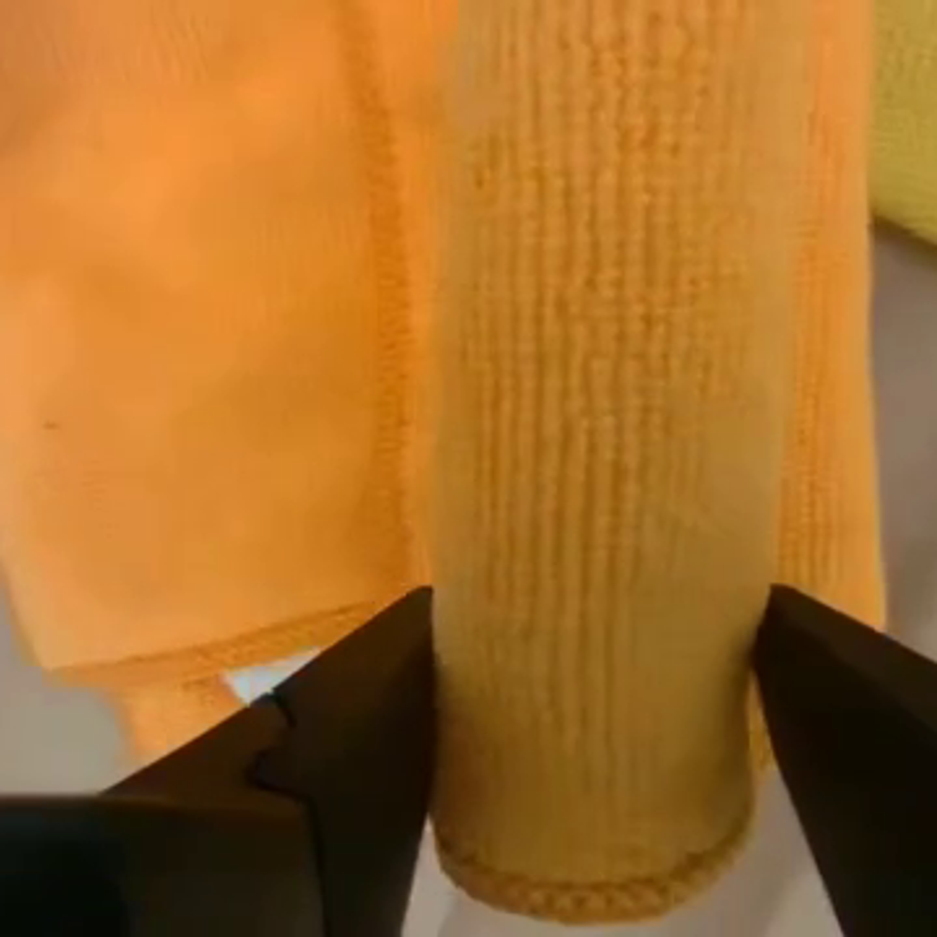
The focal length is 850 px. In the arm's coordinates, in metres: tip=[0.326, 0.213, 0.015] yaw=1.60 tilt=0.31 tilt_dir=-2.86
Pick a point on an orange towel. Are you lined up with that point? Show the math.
Orange towel: at (597, 469)
Going straight down, the gripper lands at: (617, 616)
Offset right in the image ≈ -0.002 m
Offset up in the image ≈ 0.020 m
Image right, in the arm's axes = (cos(yaw), sin(yaw)) = (cos(1.60), sin(1.60)) = (-0.029, 1.000)
Image up, in the arm's axes = (-sin(yaw), cos(yaw)) = (-1.000, -0.029)
Move = offset right × image right + offset up × image up = -0.002 × (-0.029, 1.000) + 0.020 × (-1.000, -0.029) = (-0.020, -0.003) m
New position = tip + move = (0.326, 0.213) + (-0.020, -0.003) = (0.306, 0.210) m
Distance to move = √((-0.020)² + (-0.003)²) = 0.02022 m
Lined up (within 0.02 m)? 0.02022 ≥ 0.02, so no
